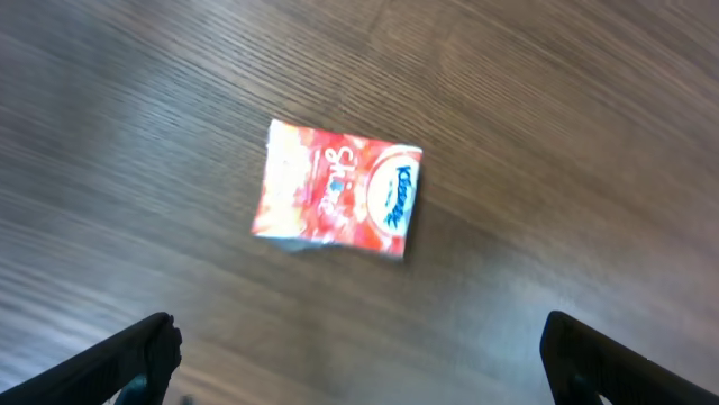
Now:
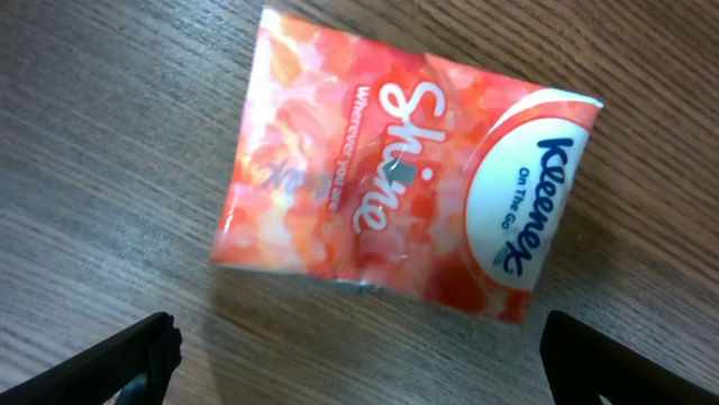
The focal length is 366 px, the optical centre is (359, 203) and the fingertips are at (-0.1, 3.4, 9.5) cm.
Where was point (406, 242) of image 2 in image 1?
[343, 217]
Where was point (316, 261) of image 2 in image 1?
[302, 229]
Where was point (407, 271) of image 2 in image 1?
[345, 231]
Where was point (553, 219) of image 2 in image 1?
[408, 202]
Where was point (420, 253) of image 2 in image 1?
[350, 221]
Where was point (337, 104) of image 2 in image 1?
[307, 158]
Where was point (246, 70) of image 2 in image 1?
[256, 145]
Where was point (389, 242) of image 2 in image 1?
[335, 218]
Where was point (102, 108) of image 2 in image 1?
[174, 168]
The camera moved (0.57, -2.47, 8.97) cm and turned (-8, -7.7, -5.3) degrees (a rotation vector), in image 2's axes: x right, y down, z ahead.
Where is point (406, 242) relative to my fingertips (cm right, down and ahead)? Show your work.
Match in image 1: (343, 217)
Lens distortion: small
Without the rotation = (343, 217) rotated by (8, 7.7, 5.3) degrees = (393, 166)
Shift in y = 166 - 242 = -76 px
Pixels from centre = 166 - 203 = -37 px
Depth = (focal length · move down - pixels from centre · move ahead) / shift = (366 · (-2.47) - (-37) · 8.97) / (-76) = (-904.02 - (-331.89)) / (-76) = -572.13 / (-76) = 7.5 cm
Right of the camera = (x - centre x) · depth / focal length = (406 - 359) · 7.5 / 366 = 1.0 cm
Down from the camera = (y - centre y) · depth / focal length = (242 - 203) · 7.5 / 366 = 0.8 cm
Offset = (right, down, depth) - fingertips = (1.0, 0.8, 7.5) - (-0.1, 3.4, 9.5) = (1.1, -2.6, -2.0) cm
Would the fingertips close on that exact spot? no
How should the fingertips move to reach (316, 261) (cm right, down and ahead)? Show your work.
Match in image 1: (302, 229)
Lens distortion: small
Without the rotation = (302, 229) rotated by (8, 7.7, 5.3) degrees = (352, 175)
Shift in y = 175 - 261 = -86 px
Pixels from centre = 175 - 203 = -28 px
Depth = (focal length · move down - pixels from centre · move ahead) / shift = (366 · (-2.47) - (-28) · 8.97) / (-86) = (-904.02 - (-251.16)) / (-86) = -652.86 / (-86) = 7.6 cm
Right of the camera = (x - centre x) · depth / focal length = (316 - 359) · 7.6 / 366 = -0.9 cm
Down from the camera = (y - centre y) · depth / focal length = (261 - 203) · 7.6 / 366 = 1.2 cm
Offset = (right, down, depth) - fingertips = (-0.9, 1.2, 7.6) - (-0.1, 3.4, 9.5) = (-0.8, -2.2, -1.9) cm
Would the fingertips close on that exact spot? no
